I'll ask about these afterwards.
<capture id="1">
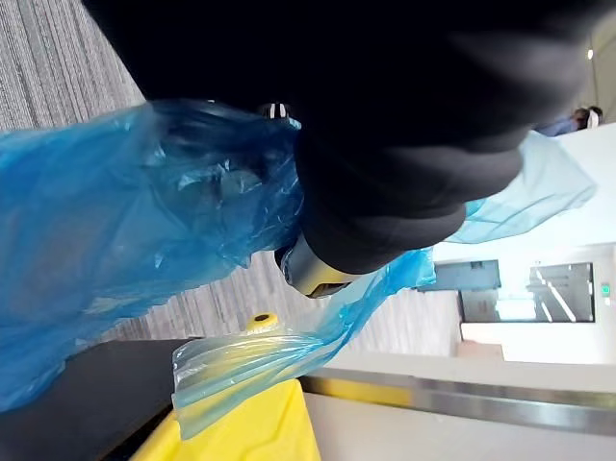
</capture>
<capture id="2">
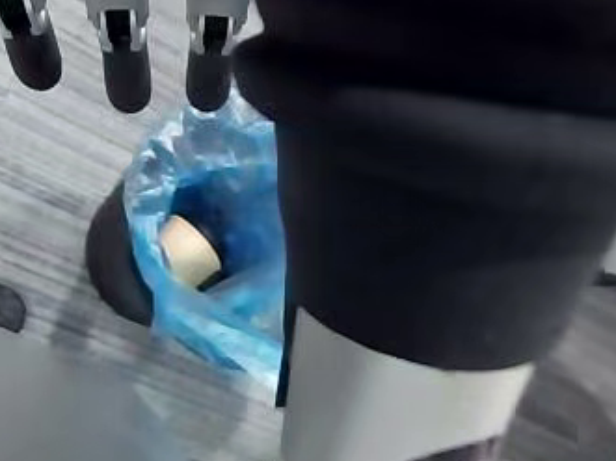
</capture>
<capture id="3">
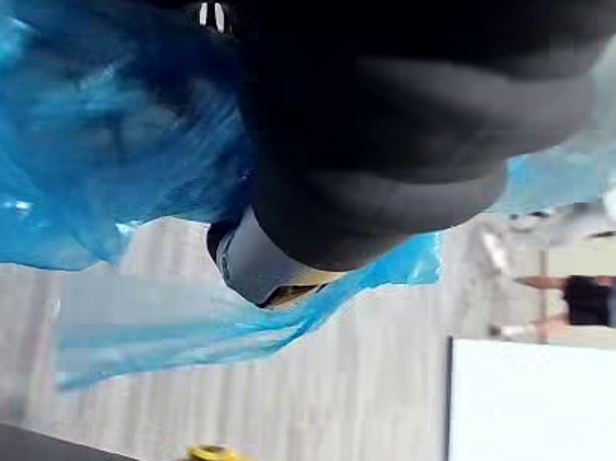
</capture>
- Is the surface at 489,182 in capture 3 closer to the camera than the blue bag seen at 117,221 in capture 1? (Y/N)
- Y.
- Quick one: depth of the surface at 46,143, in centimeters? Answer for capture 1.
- 9.5 cm.
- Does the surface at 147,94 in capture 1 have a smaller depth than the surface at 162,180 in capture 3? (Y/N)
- Y.
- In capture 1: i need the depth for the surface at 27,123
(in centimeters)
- 50.5 cm.
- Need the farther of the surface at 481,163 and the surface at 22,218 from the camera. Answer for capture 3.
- The surface at 22,218.
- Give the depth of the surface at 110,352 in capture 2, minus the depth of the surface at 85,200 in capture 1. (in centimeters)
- 49.3 cm.
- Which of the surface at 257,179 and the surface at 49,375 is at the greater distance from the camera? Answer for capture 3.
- The surface at 49,375.
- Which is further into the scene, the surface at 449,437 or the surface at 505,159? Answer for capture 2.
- The surface at 449,437.
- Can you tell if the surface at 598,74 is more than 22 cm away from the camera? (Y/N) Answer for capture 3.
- N.
